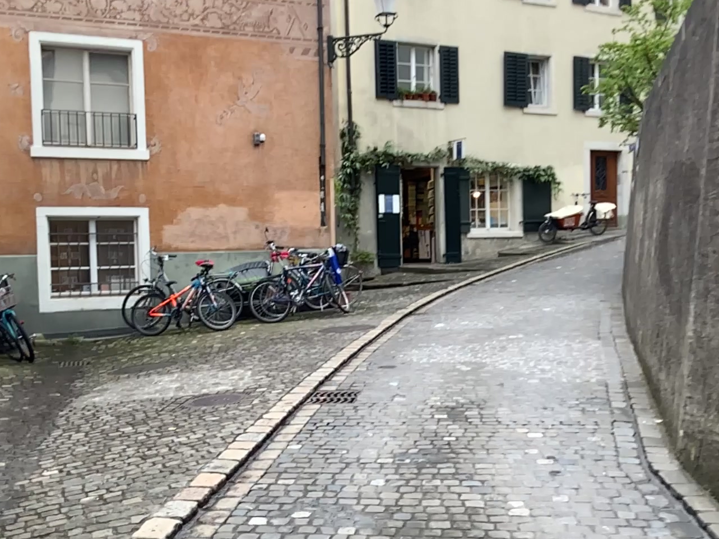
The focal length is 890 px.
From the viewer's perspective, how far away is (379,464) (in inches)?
194

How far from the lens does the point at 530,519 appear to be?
13.2 ft

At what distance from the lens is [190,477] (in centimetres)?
470

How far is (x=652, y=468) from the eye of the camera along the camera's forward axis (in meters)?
4.75

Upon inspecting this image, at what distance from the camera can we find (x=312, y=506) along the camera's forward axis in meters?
4.26

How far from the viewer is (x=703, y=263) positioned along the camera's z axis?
195 inches

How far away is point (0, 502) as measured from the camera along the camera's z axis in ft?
14.7

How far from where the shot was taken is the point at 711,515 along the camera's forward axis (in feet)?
13.3

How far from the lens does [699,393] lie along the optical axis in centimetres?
477
